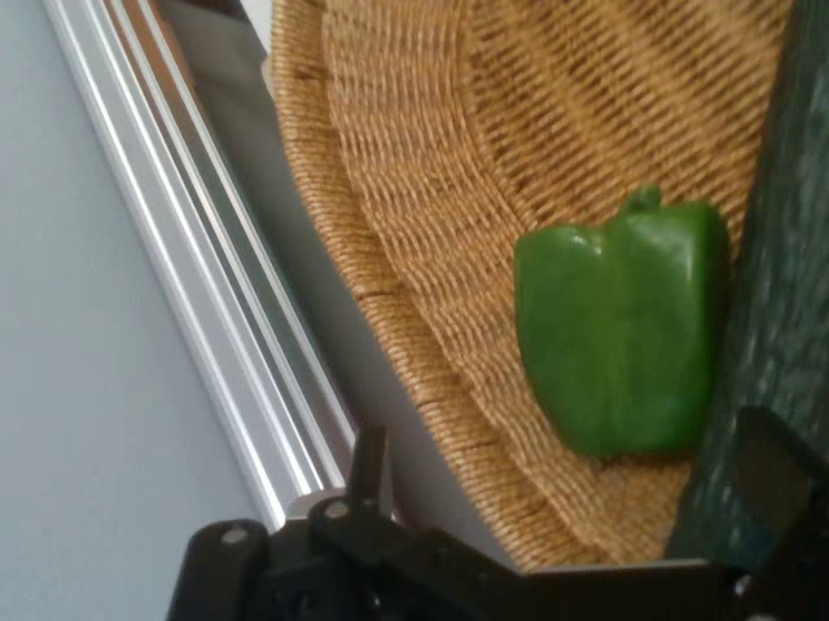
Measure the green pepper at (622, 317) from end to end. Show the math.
Real size ≈ 7.4 cm
Endpoints: (619, 211), (627, 455)
Apparent size = √((627 - 619)² + (455 - 211)²) = 244 px
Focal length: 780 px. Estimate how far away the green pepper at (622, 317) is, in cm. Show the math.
Depth = focal length · real size / apparent size = 780 · 7.4 / 244 = 23.7 cm
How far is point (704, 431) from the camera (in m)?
0.216
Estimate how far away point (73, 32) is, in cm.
64.9
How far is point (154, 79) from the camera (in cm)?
60.9
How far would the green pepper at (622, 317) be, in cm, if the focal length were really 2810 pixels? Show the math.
Depth = focal length · real size / apparent size = 2810 · 7.4 / 244 = 85.2 cm
